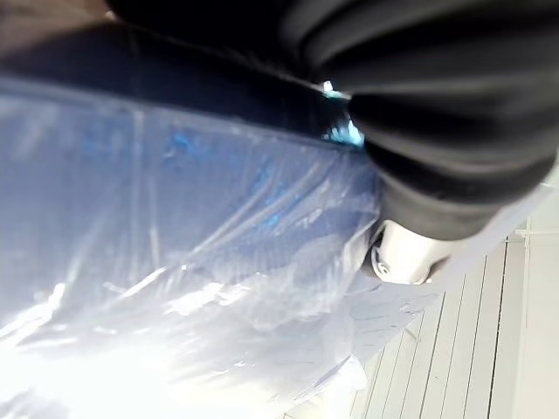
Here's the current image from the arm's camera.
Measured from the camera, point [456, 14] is 3.4 cm away.
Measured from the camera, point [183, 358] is 9.7 cm away.
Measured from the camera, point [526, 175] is 4.5 cm away.
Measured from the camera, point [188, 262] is 6.1 cm away.
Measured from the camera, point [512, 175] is 4.7 cm away.
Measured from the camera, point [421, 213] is 7.8 cm away.
